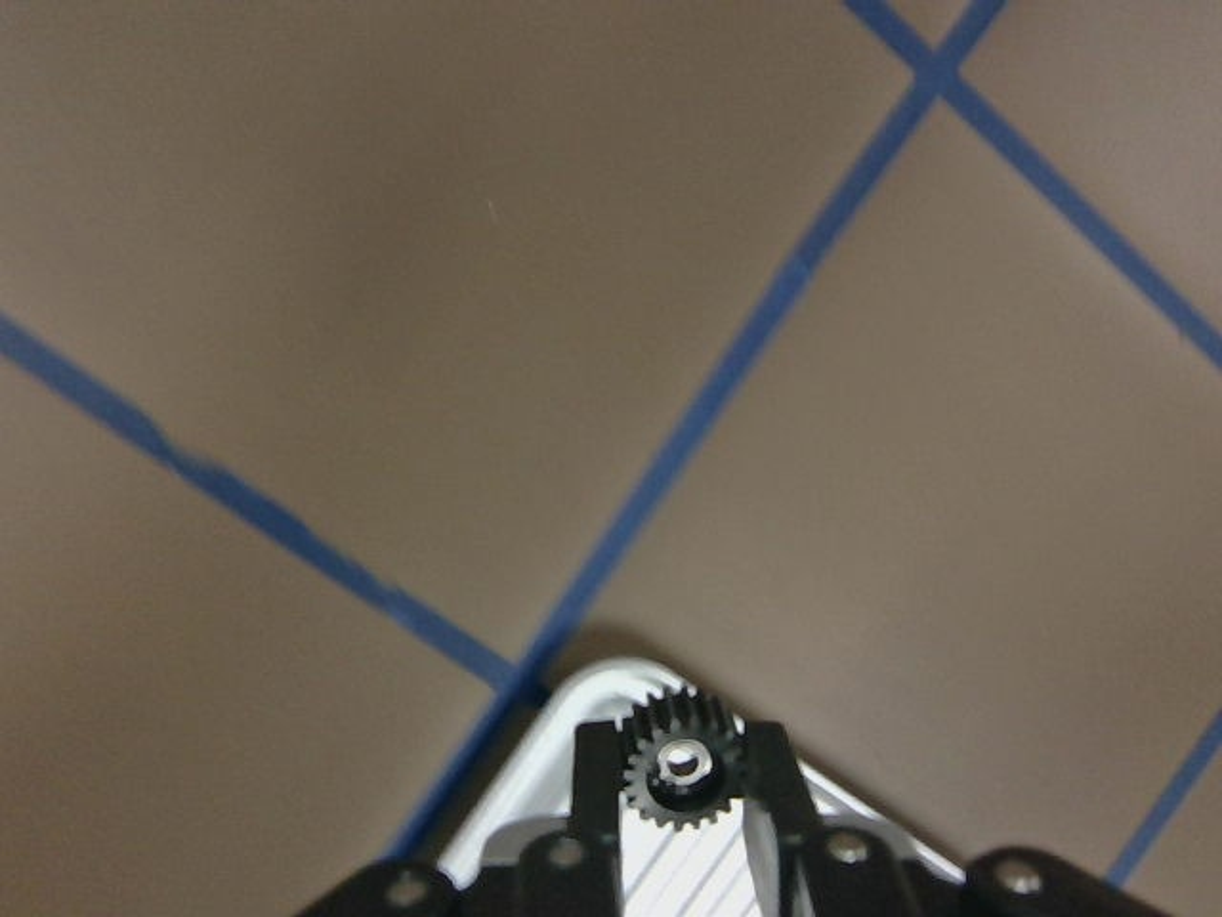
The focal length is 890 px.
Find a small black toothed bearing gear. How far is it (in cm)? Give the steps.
Pixel: (680, 740)
Edge pixels: (678, 692), (687, 826)
Size in pixels = √((687 - 678)² + (826 - 692)²) = 134 px
Real size ≈ 2.2 cm
Depth = focal length × real size / size in pixels = 890 × 2.2 / 134 = 14.6 cm
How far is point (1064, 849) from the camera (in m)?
0.333
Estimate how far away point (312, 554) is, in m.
0.273
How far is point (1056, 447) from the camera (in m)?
0.313
